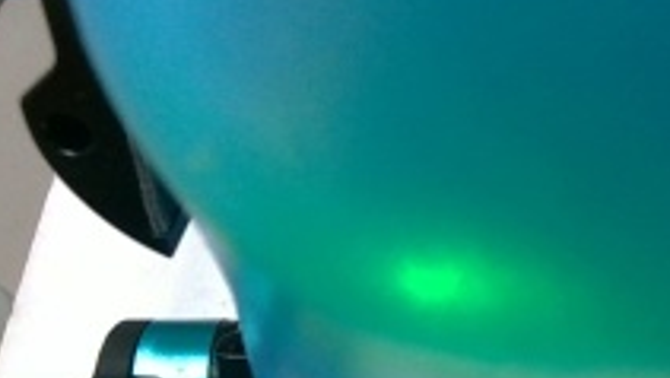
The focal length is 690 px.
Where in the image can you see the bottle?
(557, 122)

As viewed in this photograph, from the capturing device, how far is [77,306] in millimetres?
293

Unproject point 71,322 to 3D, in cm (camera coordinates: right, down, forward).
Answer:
(-10.7, 5.5, 28.9)

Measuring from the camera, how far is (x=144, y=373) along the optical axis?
0.086 meters

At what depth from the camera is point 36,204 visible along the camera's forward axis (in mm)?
1092

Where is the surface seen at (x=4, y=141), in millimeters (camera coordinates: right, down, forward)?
(-527, -73, 1171)

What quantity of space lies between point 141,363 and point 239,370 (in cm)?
1.3

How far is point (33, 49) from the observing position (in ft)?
4.248

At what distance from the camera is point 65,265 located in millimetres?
306

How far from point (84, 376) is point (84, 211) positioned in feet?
0.265

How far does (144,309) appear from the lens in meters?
0.290

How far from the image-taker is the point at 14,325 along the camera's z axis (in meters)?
0.290

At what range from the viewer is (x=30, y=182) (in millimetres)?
1118

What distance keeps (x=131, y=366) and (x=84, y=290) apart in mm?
226
